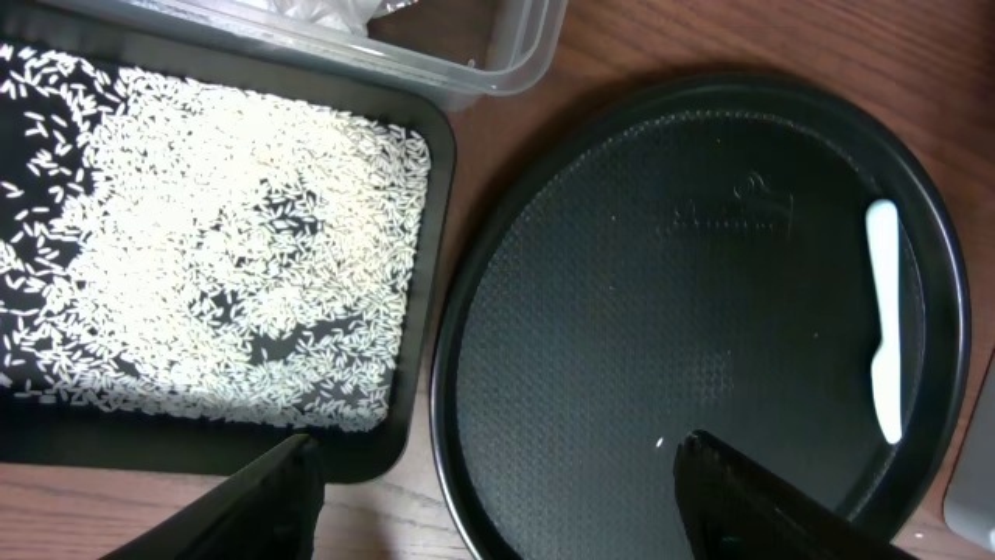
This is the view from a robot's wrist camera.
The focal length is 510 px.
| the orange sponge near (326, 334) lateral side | no orange sponge visible |
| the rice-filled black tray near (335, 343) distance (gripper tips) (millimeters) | 194 |
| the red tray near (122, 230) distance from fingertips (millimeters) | no red tray in this image |
